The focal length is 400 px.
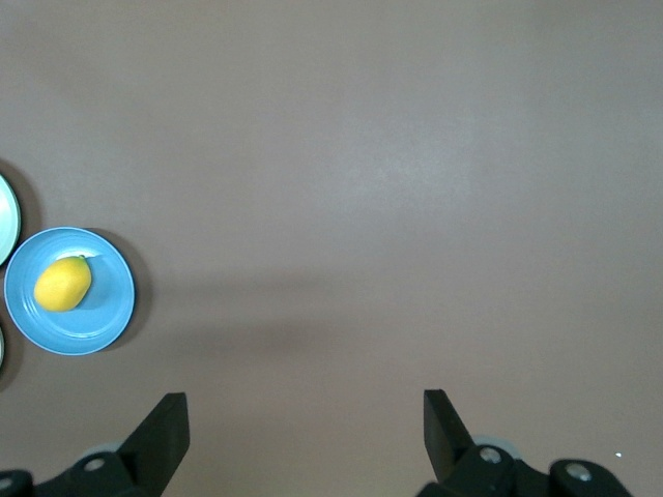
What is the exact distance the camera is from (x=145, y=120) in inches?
23.46

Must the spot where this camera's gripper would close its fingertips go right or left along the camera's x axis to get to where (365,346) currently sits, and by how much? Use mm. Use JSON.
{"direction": "right", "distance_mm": 59}

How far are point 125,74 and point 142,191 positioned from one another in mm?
174

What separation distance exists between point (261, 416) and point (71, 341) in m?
0.315

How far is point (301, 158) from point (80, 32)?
37.5cm

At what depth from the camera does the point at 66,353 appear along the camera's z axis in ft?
1.989

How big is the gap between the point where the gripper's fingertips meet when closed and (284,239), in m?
0.457

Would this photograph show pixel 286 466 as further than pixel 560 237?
Yes

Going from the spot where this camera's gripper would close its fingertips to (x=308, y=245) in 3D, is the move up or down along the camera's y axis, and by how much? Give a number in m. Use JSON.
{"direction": "up", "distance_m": 0.066}

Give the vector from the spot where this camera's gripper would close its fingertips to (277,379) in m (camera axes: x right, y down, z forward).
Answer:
(-0.079, 0.144, 0.467)

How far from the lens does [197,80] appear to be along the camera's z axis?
0.589m

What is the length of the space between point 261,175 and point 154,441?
0.512 meters

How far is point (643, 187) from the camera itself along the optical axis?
0.592 meters

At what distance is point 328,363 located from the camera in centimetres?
62.7

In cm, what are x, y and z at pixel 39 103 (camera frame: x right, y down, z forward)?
(-44.1, -22.1, 59.5)

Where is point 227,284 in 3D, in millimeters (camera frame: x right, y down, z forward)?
(-164, 53, 618)

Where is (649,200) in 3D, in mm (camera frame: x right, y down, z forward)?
(471, -75, 593)

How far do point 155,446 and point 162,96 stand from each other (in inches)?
23.14

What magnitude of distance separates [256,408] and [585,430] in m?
0.524

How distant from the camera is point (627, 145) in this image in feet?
1.924

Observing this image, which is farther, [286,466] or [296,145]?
[286,466]

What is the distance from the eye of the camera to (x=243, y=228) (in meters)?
0.609

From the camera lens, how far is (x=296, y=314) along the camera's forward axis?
0.620 m

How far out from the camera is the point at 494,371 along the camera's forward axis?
0.623 metres
